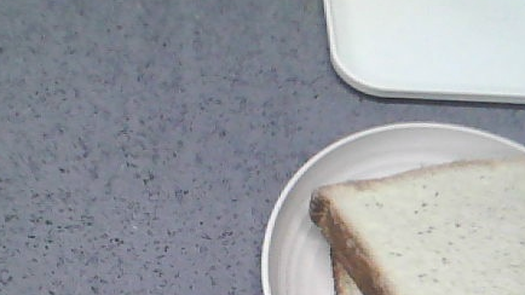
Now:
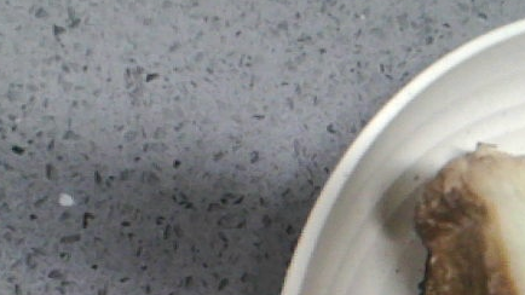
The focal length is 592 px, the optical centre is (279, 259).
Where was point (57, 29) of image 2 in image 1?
[146, 180]
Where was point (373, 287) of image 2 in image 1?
[293, 254]
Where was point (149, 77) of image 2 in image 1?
[185, 192]
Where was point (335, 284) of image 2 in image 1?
[275, 252]
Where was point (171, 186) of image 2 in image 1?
[200, 231]
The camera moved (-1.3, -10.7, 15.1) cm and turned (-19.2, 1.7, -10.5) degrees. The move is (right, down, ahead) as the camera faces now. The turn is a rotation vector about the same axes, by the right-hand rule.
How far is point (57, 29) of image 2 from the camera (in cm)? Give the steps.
Match in image 1: (146, 180)
Lens distortion: small
With the camera's turn undone = (146, 180) rotated by (19.2, -1.7, 10.5) degrees = (149, -70)
Shift in y = -70 - 29 = -99 px
Pixels from centre = -70 - 259 = -329 px
Depth = (focal length · move down - pixels from centre · move ahead) / shift = (592 · (-10.7) - (-329) · 15.1) / (-99) = (-6334.4 - (-4967.9)) / (-99) = -1366.5 / (-99) = 13.8 cm
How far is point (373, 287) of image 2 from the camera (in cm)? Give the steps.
Match in image 1: (293, 254)
Lens distortion: small
With the camera's turn undone = (293, 254) rotated by (19.2, -1.7, 10.5) degrees = (295, 50)
Shift in y = 50 - 287 = -237 px
Pixels from centre = 50 - 259 = -209 px
Depth = (focal length · move down - pixels from centre · move ahead) / shift = (592 · (-10.7) - (-209) · 15.1) / (-237) = (-6334.4 - (-3155.9)) / (-237) = -3178.5 / (-237) = 13.4 cm
